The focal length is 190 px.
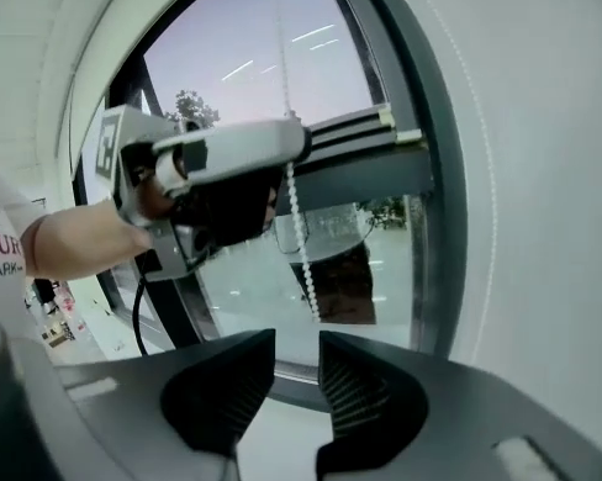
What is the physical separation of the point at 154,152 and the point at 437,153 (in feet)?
0.946

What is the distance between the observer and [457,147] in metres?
0.171

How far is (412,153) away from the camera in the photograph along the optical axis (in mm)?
228

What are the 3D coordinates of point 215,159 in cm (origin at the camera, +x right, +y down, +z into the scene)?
(-5.0, -4.8, 9.9)

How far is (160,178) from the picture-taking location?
0.109m

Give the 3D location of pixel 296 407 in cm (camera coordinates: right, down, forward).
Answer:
(-1.2, 55.2, 49.1)

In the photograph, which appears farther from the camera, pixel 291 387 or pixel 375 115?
pixel 291 387

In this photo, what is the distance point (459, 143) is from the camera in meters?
0.168

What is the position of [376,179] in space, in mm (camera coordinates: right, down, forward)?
(112, -90, 257)

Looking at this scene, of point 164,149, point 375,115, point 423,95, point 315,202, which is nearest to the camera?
point 164,149

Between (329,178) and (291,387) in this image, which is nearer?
(329,178)

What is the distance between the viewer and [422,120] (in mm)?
201

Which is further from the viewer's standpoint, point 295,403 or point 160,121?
point 295,403

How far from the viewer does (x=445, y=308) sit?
234mm

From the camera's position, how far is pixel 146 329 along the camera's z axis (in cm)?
97.0

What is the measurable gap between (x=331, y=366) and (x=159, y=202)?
0.162 metres

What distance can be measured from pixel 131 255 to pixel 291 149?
0.194 meters

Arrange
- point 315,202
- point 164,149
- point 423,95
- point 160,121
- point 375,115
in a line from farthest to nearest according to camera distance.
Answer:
point 315,202 > point 375,115 > point 423,95 > point 160,121 > point 164,149

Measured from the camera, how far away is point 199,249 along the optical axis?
145 mm

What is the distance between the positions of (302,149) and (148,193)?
0.395 feet

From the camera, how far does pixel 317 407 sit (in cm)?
47.1

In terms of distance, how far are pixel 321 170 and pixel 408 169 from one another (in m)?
0.131

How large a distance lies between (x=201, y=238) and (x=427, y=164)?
0.972 ft
